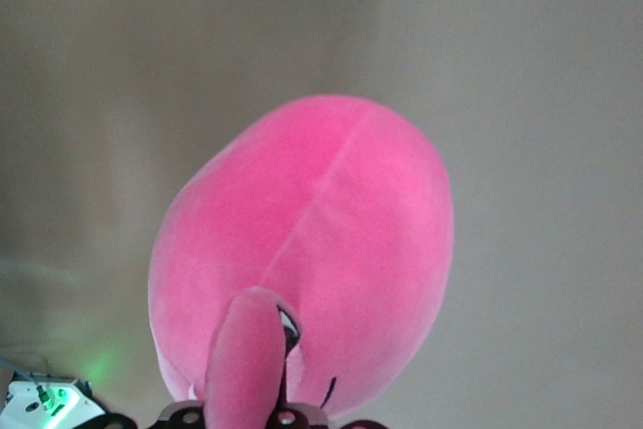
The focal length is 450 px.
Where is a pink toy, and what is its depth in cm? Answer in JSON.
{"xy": [315, 220], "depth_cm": 17.0}
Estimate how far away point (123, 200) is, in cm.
61.5
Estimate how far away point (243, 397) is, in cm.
12.1
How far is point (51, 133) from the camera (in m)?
0.592
